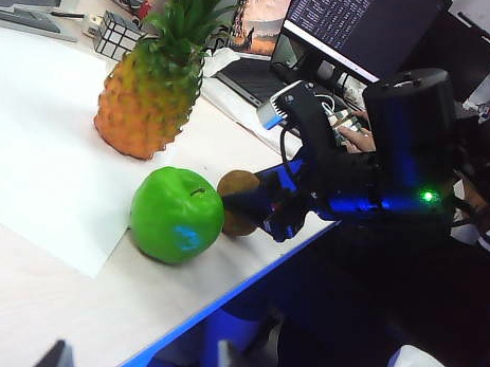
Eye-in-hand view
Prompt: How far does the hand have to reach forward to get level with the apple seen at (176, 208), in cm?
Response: 24.9 cm.

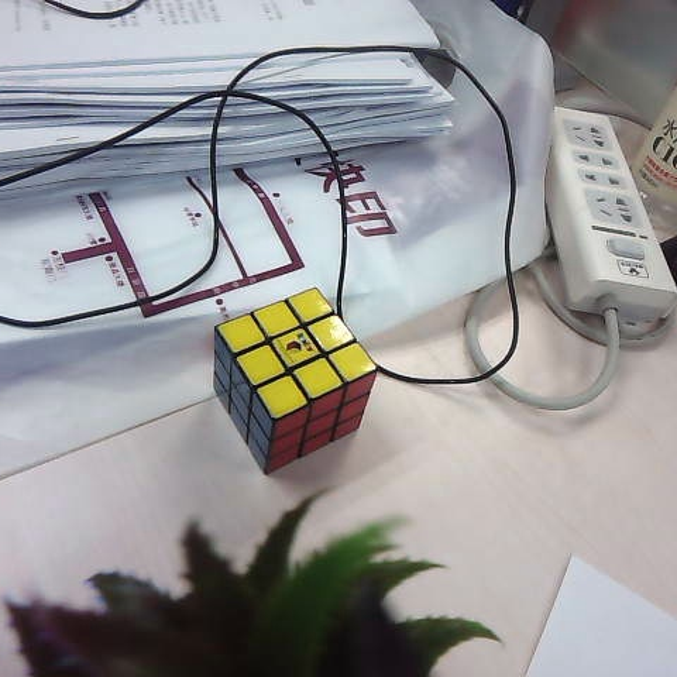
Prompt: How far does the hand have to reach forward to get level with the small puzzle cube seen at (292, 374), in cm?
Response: 17.3 cm.

